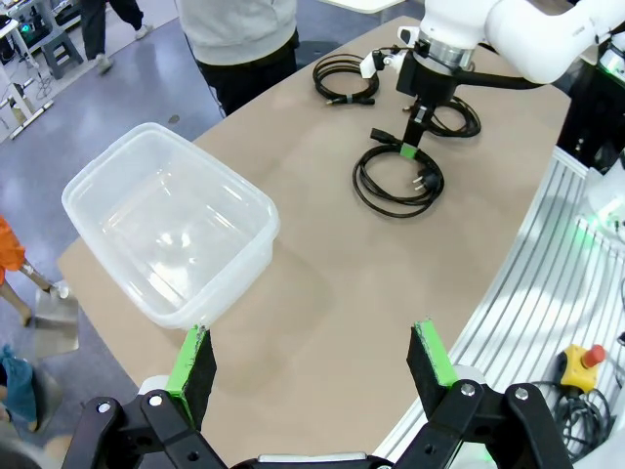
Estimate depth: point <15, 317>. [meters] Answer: 1.400 m.
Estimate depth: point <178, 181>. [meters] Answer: 0.599 m.
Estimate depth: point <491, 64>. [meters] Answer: 0.830 m.
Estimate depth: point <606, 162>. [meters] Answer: 1.579 m.
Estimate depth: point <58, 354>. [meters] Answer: 1.318 m.
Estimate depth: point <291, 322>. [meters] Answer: 0.480 m.
